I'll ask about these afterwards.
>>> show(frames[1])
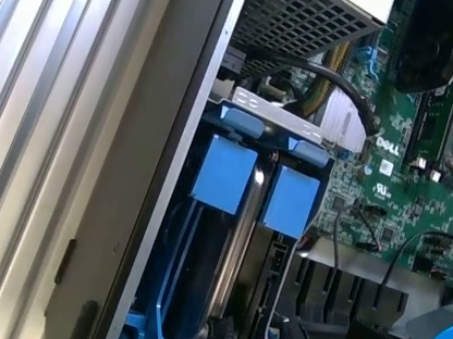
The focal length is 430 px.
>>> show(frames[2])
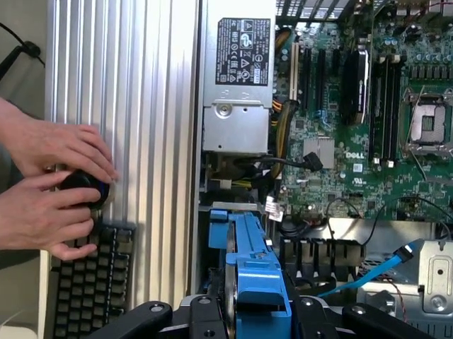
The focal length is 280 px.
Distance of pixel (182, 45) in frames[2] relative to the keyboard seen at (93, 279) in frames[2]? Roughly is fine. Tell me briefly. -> approx 0.39 meters
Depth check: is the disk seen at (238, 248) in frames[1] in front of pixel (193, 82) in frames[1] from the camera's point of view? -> no
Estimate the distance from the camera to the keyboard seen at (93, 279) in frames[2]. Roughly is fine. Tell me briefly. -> Roughly 0.42 meters from the viewpoint.
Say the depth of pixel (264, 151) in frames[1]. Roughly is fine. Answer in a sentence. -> I'd say 0.18 meters.
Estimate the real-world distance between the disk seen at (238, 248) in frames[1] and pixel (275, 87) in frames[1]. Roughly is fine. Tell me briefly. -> Best guess: 0.17 meters.
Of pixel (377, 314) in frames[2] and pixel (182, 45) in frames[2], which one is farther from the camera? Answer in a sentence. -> I think pixel (182, 45) in frames[2].
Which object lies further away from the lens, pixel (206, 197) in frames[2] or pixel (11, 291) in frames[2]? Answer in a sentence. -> That would be pixel (11, 291) in frames[2].
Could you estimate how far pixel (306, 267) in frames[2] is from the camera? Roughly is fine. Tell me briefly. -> Close to 0.34 meters.
